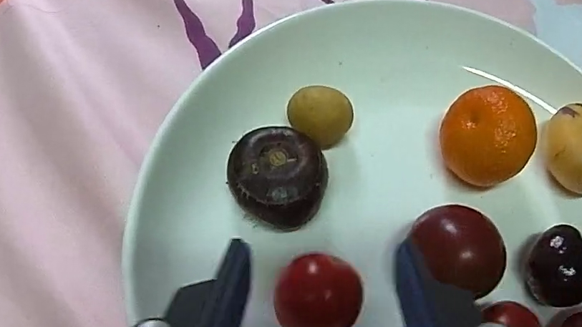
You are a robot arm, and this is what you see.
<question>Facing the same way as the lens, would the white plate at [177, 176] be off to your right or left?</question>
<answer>Left</answer>
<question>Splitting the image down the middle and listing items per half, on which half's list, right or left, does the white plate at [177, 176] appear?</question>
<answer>Left</answer>
